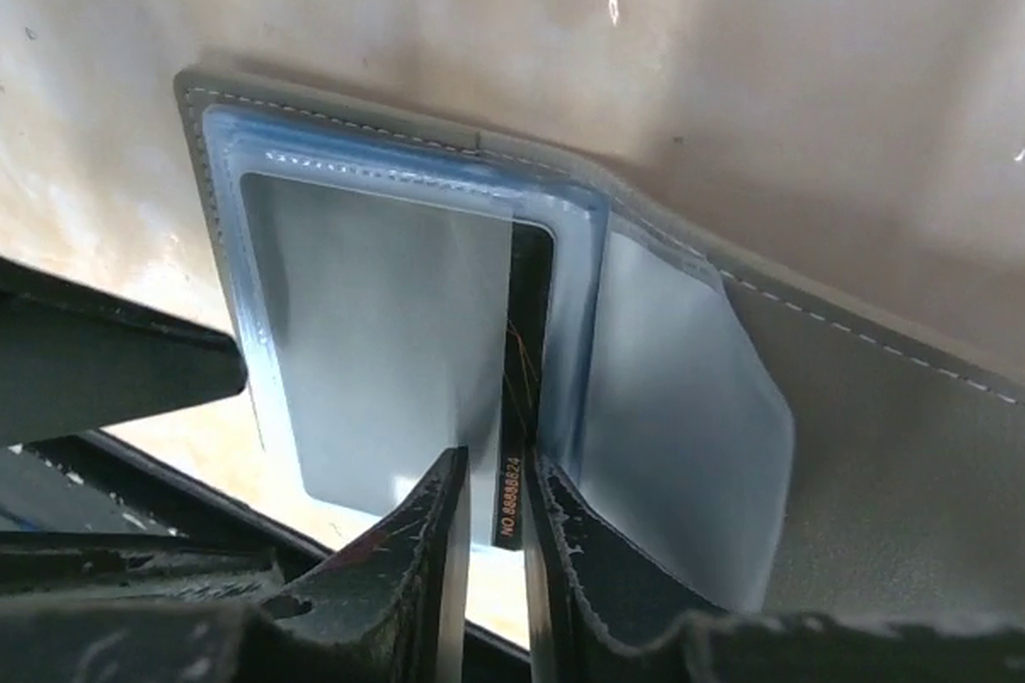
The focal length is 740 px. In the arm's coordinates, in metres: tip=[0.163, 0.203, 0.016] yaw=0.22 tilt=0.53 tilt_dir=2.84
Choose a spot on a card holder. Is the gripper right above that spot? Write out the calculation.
Card holder: at (952, 459)
Spot straight below the gripper: (496, 460)
Offset right in the picture ≈ 0.073 m
Offset up in the picture ≈ 0.033 m
Picture right, in the arm's axes = (cos(yaw), sin(yaw)) = (cos(0.22), sin(0.22)) = (0.976, 0.218)
Picture up, in the arm's axes = (-sin(yaw), cos(yaw)) = (-0.218, 0.976)
Move = offset right × picture right + offset up × picture up = 0.073 × (0.976, 0.218) + 0.033 × (-0.218, 0.976) = (0.064, 0.048) m
New position = tip + move = (0.163, 0.203) + (0.064, 0.048) = (0.227, 0.251) m
Length of the move = √(0.064² + 0.048²) = 0.080 m
Lined up (within 0.02 m)? 0.080 ≥ 0.02, so no
